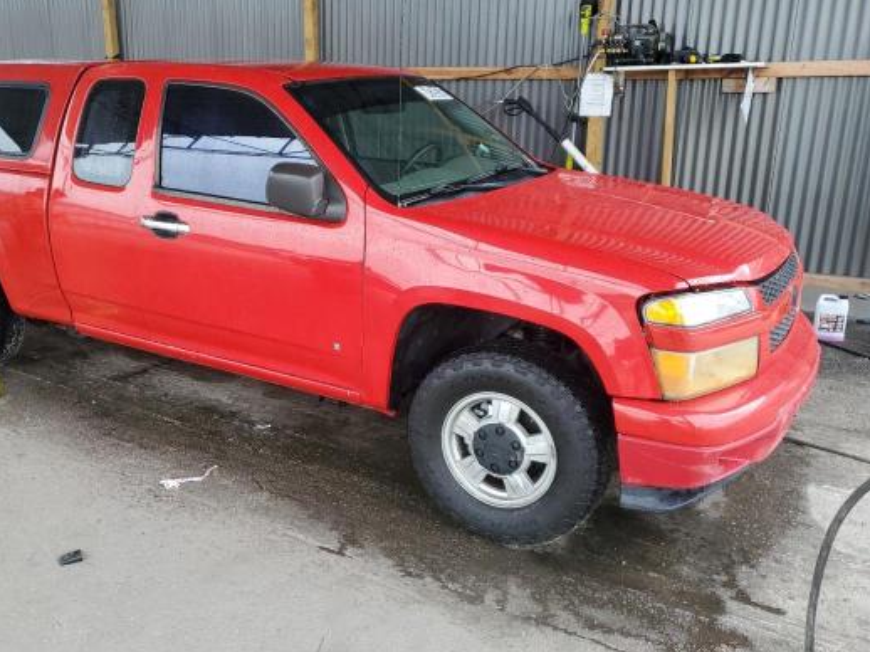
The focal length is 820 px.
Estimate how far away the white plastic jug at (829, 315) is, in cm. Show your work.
Opposite edges: (831, 294), (831, 342)
True span ≈ 33.0 cm
Apparent span = 342 - 294 = 48 px
Distance = focal length * true span / apparent span = 820 * 33.0 / 48 = 563.8 cm
